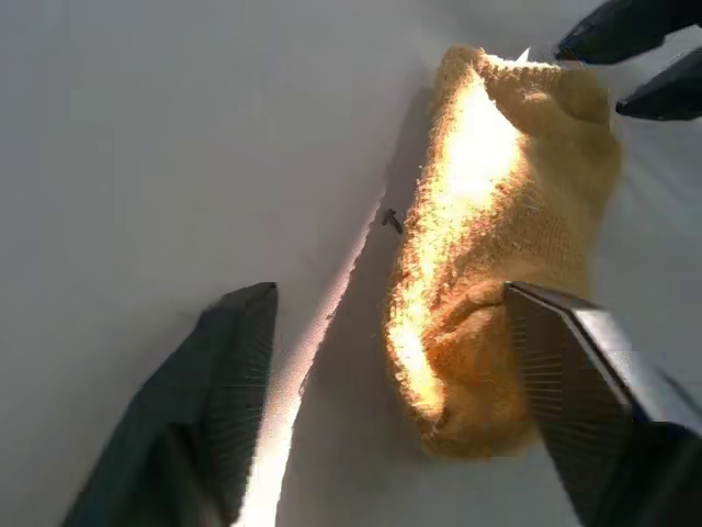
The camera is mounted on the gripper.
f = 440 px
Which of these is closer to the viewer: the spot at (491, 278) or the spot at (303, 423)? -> the spot at (303, 423)
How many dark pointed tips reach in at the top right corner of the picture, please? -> Two tips
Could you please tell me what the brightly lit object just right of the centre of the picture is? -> A knitted sock
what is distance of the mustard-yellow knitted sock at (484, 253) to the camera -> 4.7 inches
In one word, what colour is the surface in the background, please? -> Grey
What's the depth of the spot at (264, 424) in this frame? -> 3.5 inches
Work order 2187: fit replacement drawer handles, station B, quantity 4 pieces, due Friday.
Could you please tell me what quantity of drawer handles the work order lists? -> The work order lists 4 pieces.
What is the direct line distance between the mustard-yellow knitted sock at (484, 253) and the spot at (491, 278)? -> 0.3 inches
